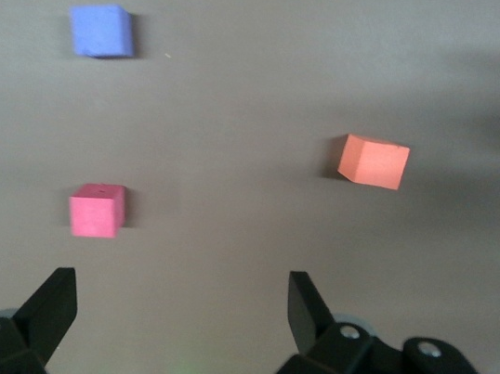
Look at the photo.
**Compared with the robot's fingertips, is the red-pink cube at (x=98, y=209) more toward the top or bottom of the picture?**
top

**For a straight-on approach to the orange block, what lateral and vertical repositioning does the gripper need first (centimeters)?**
right: 23.4, then up: 2.5

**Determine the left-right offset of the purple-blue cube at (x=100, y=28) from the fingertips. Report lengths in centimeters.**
left: 12.0

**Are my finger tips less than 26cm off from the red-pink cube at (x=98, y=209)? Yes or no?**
no

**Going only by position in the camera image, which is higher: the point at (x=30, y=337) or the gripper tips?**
the gripper tips

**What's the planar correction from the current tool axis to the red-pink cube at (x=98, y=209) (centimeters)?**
left: 14.0, then down: 4.3

